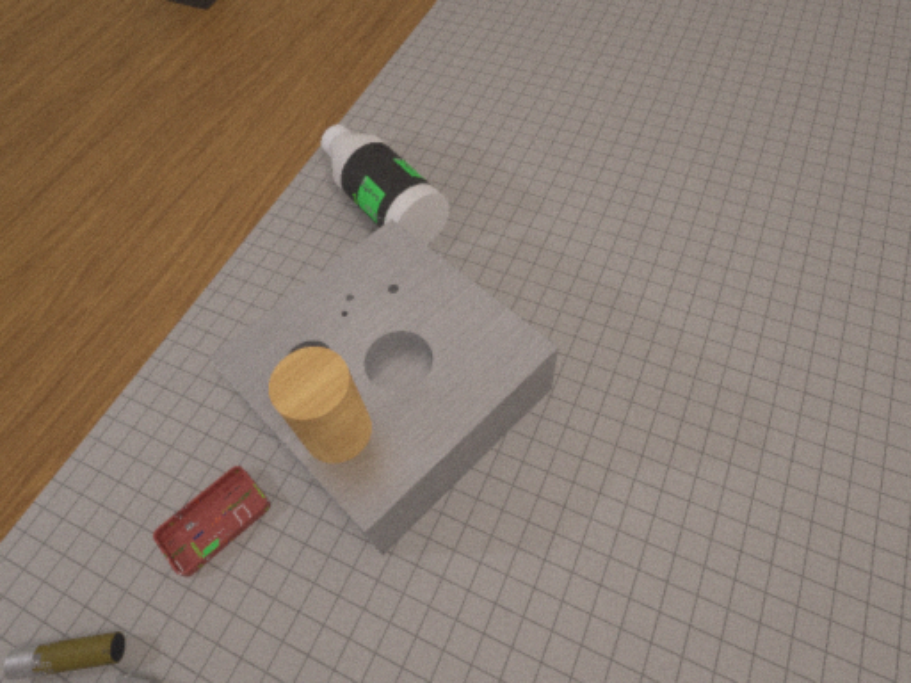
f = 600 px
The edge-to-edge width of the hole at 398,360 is 47 millimeters.
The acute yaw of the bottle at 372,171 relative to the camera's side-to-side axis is 52 degrees.
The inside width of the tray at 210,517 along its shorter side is 37 millimeters.
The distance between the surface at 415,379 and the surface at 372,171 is 200 millimeters.
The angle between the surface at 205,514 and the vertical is 89 degrees.
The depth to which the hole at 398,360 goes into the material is 18 millimeters.
